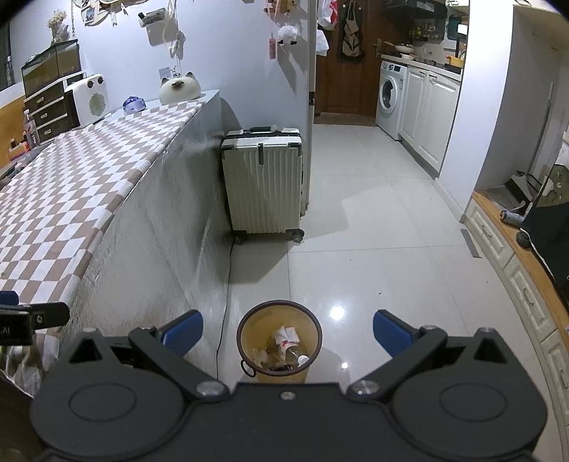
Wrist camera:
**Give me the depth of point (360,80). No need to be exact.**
It's roughly 2.7 m from the lens.

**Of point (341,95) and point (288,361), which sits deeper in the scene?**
Point (341,95) is further.

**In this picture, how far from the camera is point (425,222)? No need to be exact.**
Looks like 1.5 m.

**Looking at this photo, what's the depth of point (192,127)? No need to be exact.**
Approximately 0.7 m.

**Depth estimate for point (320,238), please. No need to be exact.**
Looks like 1.4 m.

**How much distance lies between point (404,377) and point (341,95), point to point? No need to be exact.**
Around 3.5 m, point to point.

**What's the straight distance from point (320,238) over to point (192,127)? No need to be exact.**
That's roughly 0.9 m.

